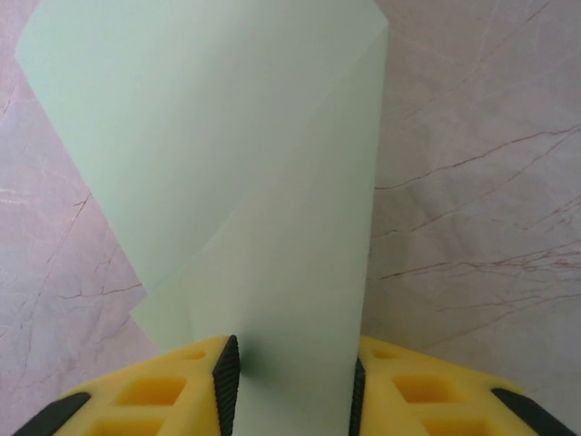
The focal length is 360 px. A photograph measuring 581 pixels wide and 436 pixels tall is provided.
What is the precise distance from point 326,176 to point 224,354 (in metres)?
0.055

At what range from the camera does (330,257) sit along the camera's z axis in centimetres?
10.1

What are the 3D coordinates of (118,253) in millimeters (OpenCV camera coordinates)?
(-67, 14, 142)

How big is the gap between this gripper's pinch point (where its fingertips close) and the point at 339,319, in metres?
0.017

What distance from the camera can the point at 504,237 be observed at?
0.083m

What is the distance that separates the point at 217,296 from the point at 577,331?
3.77 inches

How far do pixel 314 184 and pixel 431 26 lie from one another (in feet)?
0.166

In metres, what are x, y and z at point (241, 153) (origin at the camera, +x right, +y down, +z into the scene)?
(-0.014, -0.021, 0.114)

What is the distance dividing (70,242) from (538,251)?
171mm

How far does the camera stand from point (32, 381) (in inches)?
6.63

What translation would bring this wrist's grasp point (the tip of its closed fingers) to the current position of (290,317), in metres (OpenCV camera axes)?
(0.001, -0.007, 0.011)

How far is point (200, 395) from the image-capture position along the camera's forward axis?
0.202ft

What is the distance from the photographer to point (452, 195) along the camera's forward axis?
3.46 inches

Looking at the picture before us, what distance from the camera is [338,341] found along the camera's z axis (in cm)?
9.9

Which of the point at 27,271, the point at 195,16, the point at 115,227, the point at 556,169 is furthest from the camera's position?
the point at 27,271

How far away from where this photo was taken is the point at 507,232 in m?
0.082

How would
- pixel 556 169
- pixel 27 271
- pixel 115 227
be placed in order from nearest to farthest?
pixel 556 169, pixel 115 227, pixel 27 271

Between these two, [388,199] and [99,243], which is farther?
[99,243]

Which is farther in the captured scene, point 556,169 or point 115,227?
point 115,227

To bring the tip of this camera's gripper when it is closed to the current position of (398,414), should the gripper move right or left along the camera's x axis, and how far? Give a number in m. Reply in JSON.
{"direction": "right", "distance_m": 0.017}

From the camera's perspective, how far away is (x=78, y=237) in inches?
6.06

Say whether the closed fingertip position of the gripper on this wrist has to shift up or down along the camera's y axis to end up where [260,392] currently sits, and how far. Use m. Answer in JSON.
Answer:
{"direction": "down", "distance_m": 0.019}

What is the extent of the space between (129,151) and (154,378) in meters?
0.096

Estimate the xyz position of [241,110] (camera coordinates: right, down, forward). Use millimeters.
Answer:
(-14, -35, 114)

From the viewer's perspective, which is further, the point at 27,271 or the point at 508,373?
the point at 27,271

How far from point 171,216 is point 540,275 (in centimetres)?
11.1

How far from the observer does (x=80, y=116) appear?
0.151 metres
